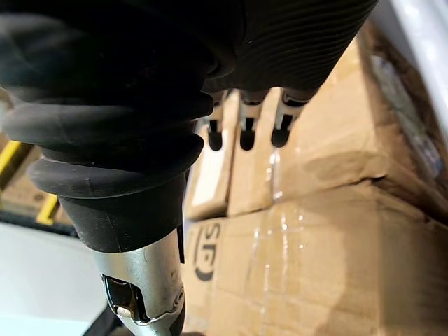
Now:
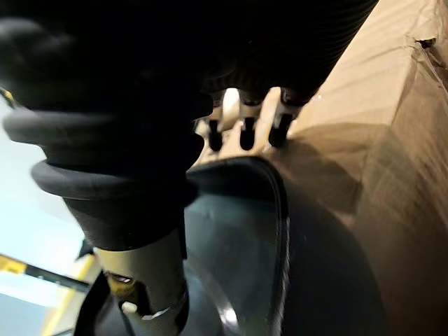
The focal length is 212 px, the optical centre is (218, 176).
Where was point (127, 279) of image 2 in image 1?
on the gripper
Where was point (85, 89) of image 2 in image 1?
on the gripper
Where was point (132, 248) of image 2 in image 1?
on the gripper
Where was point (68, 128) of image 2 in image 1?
on the gripper
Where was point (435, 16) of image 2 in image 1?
[376, 139]
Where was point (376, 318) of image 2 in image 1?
out of view
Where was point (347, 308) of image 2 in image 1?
out of view
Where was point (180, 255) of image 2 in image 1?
on the gripper
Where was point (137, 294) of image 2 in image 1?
on the gripper
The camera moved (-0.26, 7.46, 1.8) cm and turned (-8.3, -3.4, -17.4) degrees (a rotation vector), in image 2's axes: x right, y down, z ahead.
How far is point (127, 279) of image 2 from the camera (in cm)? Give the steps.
Same point in image 1: it moves with the camera, so can't triangulate
Estimated depth ≈ 7.2 cm
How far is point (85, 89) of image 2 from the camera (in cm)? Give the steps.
Same point in image 1: it moves with the camera, so can't triangulate
Estimated depth ≈ 4.6 cm
